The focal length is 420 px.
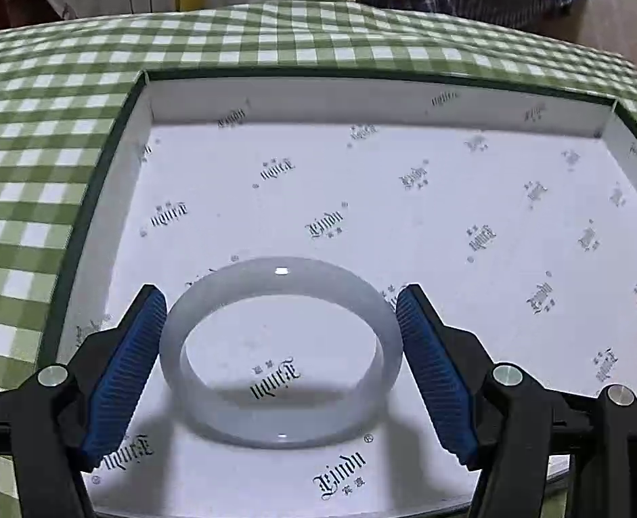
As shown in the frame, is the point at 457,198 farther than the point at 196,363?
Yes

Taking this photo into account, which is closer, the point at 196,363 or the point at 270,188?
the point at 196,363

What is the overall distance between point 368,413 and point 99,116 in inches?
8.91

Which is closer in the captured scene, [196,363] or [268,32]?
[196,363]

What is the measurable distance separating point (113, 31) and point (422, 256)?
0.31 meters

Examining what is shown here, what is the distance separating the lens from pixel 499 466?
57 mm

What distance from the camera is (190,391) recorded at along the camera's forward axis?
0.413 ft

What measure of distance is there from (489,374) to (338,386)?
7.8 cm

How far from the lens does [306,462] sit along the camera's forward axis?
0.13m

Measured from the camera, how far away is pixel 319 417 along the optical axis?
0.455 feet

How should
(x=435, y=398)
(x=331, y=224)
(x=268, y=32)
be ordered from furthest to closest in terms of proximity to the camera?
1. (x=268, y=32)
2. (x=331, y=224)
3. (x=435, y=398)

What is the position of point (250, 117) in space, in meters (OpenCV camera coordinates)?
(-0.039, -0.081, 0.227)

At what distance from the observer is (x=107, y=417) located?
0.231ft

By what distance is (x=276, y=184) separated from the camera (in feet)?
0.67

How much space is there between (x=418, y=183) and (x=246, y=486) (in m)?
0.16

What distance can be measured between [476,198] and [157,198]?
0.539 ft

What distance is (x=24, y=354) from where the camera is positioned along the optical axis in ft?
0.45

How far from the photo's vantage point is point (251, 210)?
192 millimetres

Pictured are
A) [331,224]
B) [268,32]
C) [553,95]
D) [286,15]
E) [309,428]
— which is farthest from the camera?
[286,15]

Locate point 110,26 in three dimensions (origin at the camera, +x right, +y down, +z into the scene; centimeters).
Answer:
(-18.2, -19.9, 29.0)

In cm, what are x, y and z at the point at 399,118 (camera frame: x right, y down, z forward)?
(5.0, -8.3, 23.8)

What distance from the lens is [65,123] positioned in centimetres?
21.9

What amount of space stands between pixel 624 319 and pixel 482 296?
0.288 ft
